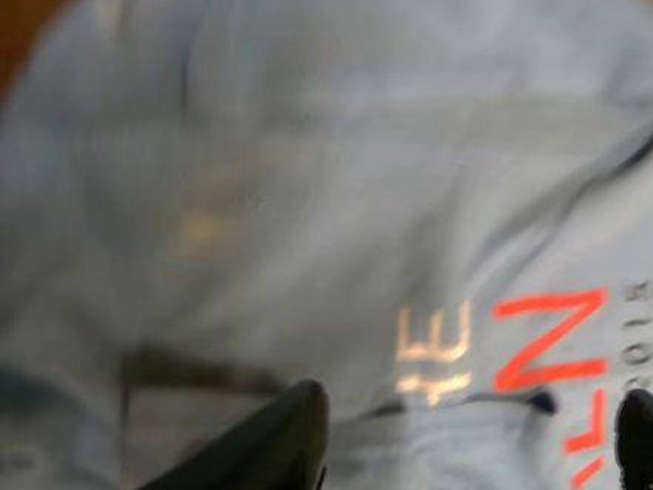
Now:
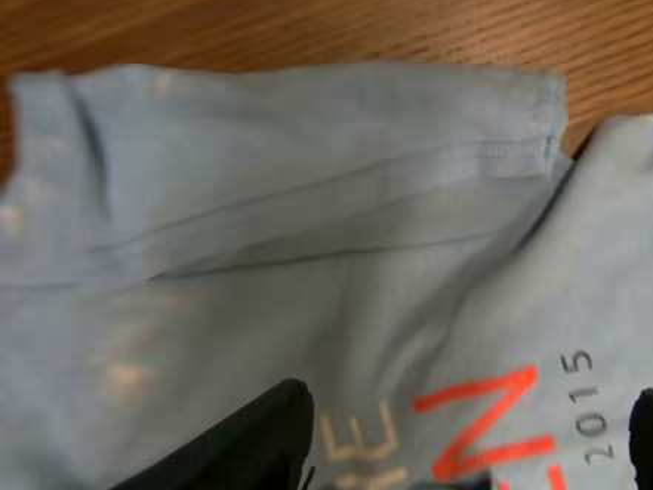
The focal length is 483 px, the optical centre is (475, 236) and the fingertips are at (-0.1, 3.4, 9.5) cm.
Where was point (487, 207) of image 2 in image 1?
[607, 123]
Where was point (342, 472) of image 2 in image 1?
[407, 373]
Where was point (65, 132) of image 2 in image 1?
out of view
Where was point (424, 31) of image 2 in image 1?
out of view
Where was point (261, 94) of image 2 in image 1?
out of view
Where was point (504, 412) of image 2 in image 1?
[569, 330]
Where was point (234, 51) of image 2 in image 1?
out of view
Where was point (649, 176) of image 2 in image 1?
out of view
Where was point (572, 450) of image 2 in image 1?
[617, 377]
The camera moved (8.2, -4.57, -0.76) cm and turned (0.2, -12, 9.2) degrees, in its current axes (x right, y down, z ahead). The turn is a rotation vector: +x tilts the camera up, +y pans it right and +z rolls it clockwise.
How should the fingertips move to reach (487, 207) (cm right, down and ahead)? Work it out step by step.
Same point in image 1: (607, 123)
Lens distortion: small
Without the rotation = (607, 123) rotated by (-0.2, 12, -9.2) degrees = (701, 86)
Shift in x = 701 − 487 = 214 px
Pixels from centre = 701 − 475 = 226 px
Depth = (focal length × move right − pixels from centre × move ahead) / shift = (483 × 8.2 − 226 × (-0.76)) / 214 = (3960.6 − (-171.76)) / 214 = 4132.36 / 214 = 19.3 cm
Right of the camera = (x − centre x) × depth / focal length = (487 − 475) × 19.3 / 483 = 0.5 cm
Down from the camera = (y − centre y) × depth / focal length = (207 − 236) × 19.3 / 483 = -1.2 cm
From the fingertips = (right, down, depth) − fingertips = (0.5, -1.2, 19.3) − (-0.1, 3.4, 9.5) = (0.6, -4.6, 9.8) cm
If I closed now, would that point be between the fingertips? no
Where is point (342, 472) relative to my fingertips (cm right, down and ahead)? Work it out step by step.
Same point in image 1: (407, 373)
Lens distortion: small
Without the rotation = (407, 373) rotated by (-0.2, 12, -9.2) degrees = (531, 375)
Shift in x = 531 − 342 = 189 px
Pixels from centre = 531 − 475 = 56 px
Depth = (focal length × move right − pixels from centre × move ahead) / shift = (483 × 8.2 − 56 × (-0.76)) / 189 = (3960.6 − (-42.56)) / 189 = 4003.16 / 189 = 21.2 cm
Right of the camera ≈ -5.9 cm
Down from the camera ≈ 10.5 cm
From the fingertips = (right, down, depth) − fingertips = (-5.9, 10.5, 21.2) − (-0.1, 3.4, 9.5) = (-5.8, 7.1, 11.7) cm
If I closed now, would that point be between the fingertips? no
